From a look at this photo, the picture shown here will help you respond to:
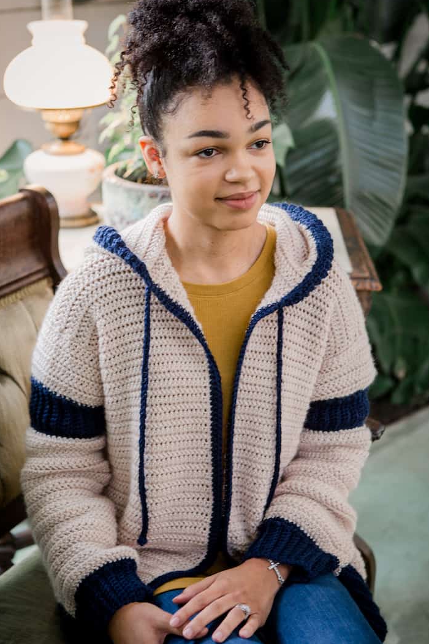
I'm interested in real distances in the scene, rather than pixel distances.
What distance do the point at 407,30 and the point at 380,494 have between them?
162 centimetres

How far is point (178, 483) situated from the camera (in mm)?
1034

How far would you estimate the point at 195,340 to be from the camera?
1.00m

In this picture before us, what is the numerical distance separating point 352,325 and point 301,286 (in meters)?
0.11

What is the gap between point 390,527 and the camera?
6.90 ft

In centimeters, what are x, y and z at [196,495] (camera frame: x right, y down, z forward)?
(-3, 25, 104)

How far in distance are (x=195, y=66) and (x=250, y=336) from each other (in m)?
0.36

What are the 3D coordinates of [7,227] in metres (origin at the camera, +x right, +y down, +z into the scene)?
(-0.34, -0.15, 1.17)

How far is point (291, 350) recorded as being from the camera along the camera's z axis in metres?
1.04

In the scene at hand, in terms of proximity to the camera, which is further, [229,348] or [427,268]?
[427,268]

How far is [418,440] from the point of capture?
98.6 inches

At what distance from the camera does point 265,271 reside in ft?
3.52

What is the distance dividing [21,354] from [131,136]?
52 centimetres

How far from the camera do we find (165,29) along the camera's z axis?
0.89 m

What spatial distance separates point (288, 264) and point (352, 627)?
0.50 metres

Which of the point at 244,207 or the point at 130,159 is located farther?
the point at 130,159

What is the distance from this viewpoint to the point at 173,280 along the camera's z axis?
3.27ft

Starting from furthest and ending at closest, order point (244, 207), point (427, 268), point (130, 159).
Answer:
point (427, 268) → point (130, 159) → point (244, 207)

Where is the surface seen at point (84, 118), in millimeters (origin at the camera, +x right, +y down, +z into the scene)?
(-360, -564, 1995)

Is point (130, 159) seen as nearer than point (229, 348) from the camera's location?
No

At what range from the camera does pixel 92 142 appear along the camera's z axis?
80.4 inches

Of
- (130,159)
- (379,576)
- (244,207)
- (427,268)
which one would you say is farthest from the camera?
(427,268)

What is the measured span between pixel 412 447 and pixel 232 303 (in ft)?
5.33
